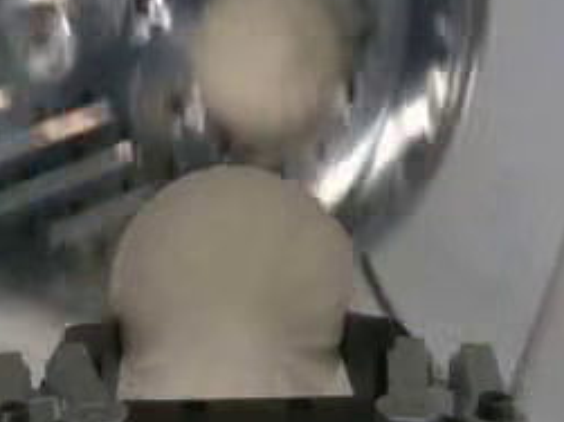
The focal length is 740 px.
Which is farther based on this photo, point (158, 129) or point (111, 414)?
point (158, 129)

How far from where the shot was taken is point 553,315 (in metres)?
0.59

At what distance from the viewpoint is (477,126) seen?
1.894 ft

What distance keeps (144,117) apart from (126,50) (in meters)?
0.03

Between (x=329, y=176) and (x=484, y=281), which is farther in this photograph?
(x=484, y=281)

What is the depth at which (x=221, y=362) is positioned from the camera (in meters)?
0.21

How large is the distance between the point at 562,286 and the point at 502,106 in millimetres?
146

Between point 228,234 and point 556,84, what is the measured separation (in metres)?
0.45

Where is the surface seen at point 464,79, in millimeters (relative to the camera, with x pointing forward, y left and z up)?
(327, -78, 57)

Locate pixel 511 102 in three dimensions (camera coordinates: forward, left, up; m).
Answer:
(0.585, -0.175, 0.085)

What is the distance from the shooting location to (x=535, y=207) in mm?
589

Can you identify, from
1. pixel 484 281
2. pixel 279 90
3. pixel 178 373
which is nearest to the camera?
pixel 178 373

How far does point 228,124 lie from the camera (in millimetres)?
346

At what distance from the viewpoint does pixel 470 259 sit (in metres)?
0.57

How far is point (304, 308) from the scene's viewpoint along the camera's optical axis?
0.22 m

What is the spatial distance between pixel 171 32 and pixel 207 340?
18.9 centimetres

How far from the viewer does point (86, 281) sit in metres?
0.35

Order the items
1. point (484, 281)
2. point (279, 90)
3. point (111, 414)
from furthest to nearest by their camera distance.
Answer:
point (484, 281) → point (279, 90) → point (111, 414)

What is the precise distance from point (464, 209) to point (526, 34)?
0.15 metres

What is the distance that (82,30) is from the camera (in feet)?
1.14

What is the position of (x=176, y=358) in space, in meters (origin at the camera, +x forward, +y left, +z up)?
(0.215, 0.031, -0.042)

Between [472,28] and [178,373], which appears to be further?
[472,28]

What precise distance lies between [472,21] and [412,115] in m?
0.05
